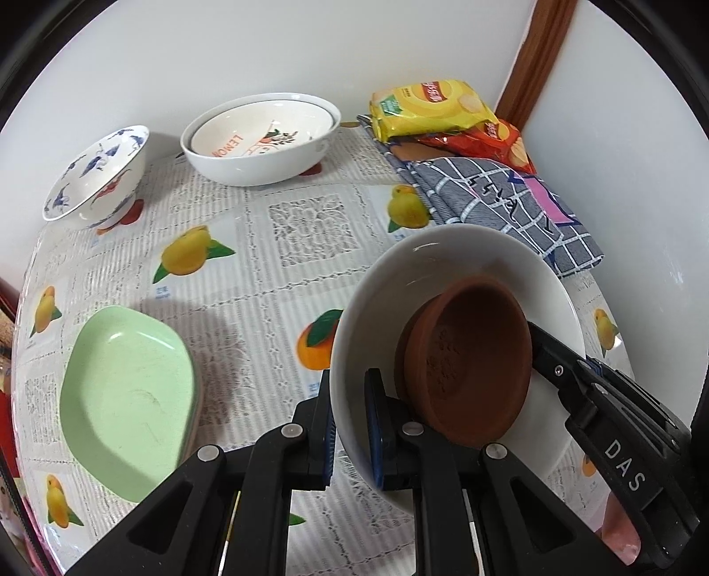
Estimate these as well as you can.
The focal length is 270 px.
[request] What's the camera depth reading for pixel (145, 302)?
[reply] 20.6 centimetres.
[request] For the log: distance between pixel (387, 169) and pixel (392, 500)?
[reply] 35.9 centimetres.
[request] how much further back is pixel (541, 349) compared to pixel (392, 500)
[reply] 3.1 centimetres.
